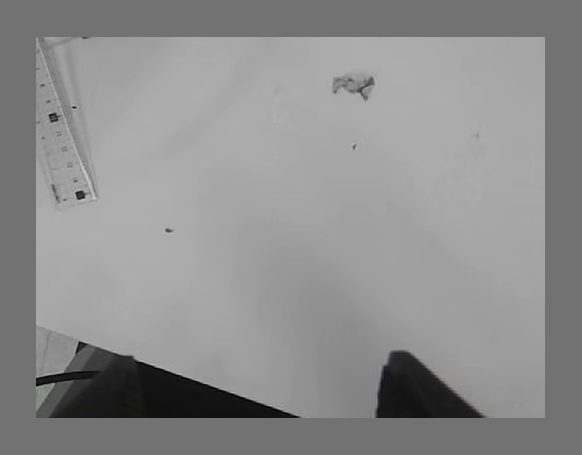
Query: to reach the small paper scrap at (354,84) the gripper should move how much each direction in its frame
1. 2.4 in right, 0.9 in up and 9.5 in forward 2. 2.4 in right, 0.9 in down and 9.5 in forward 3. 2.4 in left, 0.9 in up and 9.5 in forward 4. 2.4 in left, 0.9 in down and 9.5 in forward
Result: 1.
